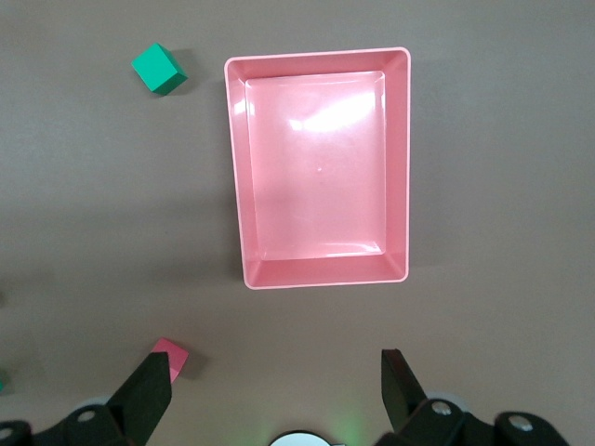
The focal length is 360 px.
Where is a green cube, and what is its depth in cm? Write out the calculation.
Location: (155, 65)
Opposite edges: (144, 81), (174, 59)
Size in the image = √((174 − 144)² + (81 − 59)²) = 37 px
Physical size ≈ 5.4 cm
Distance = focal length × physical size / size in the image = 360 × 5.4 / 37 = 52.5 cm
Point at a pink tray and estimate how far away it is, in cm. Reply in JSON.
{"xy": [319, 120], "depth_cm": 57.3}
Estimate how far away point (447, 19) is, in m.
0.535
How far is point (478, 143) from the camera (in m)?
0.577
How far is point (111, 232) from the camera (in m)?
0.618
